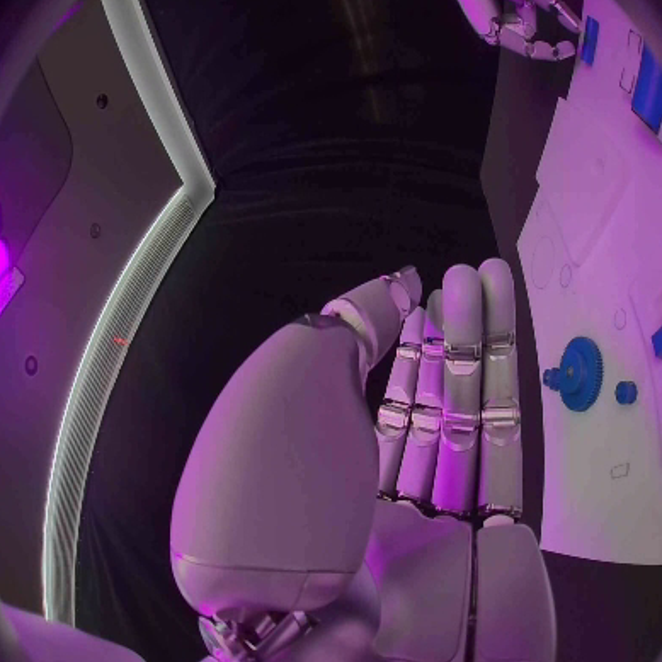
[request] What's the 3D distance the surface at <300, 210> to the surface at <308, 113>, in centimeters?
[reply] Somewhere around 47.4 cm.
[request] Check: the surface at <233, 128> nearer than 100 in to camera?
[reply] yes
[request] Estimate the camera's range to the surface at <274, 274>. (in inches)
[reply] It's roughly 38.4 in from the lens.
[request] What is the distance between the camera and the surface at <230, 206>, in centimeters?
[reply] It's roughly 134.5 cm from the lens.
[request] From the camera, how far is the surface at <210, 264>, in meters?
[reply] Around 1.144 m.
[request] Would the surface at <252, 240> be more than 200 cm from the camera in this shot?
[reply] no
